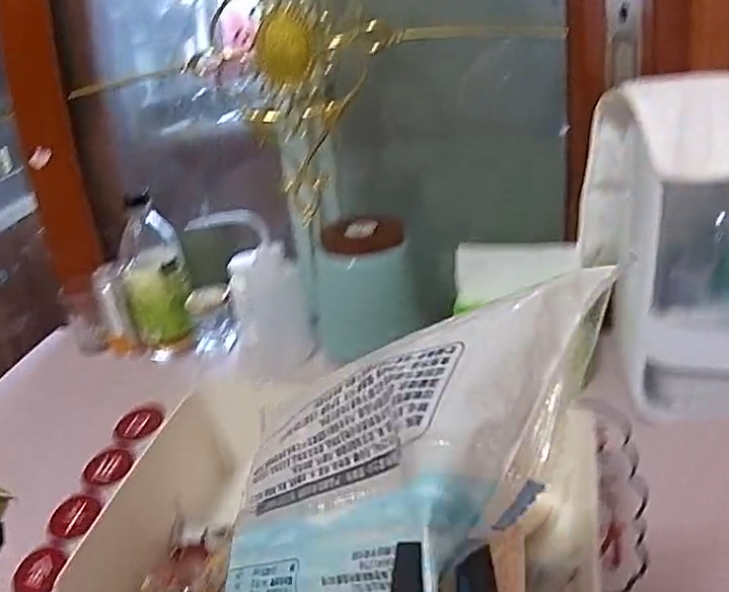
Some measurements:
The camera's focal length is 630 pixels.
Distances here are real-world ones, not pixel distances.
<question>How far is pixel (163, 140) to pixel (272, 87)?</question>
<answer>Around 6.1 inches.</answer>
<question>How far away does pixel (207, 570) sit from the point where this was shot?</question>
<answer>That's 14.4 inches.</answer>
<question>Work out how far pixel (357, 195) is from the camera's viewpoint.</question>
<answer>27.2 inches or so.</answer>
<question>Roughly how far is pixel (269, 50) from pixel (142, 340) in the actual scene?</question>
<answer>approx 14.5 inches</answer>
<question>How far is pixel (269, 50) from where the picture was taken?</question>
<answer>Its depth is about 24.7 inches.</answer>
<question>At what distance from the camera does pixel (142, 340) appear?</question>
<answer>I'd estimate 28.6 inches.</answer>
